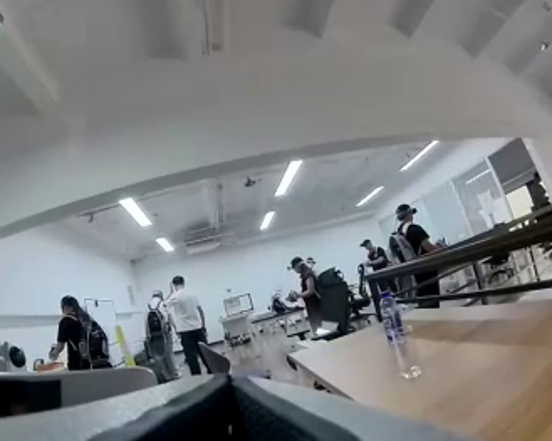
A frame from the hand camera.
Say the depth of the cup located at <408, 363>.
63.1 cm
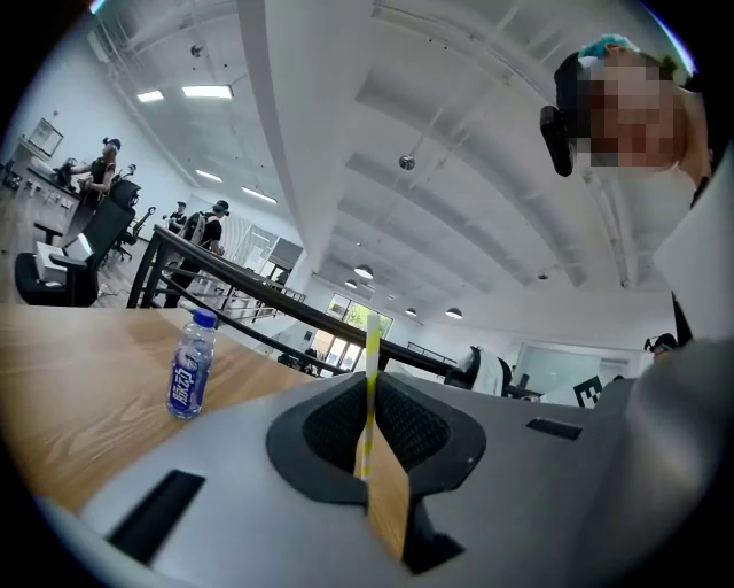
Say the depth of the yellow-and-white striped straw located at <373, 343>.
9.7 cm
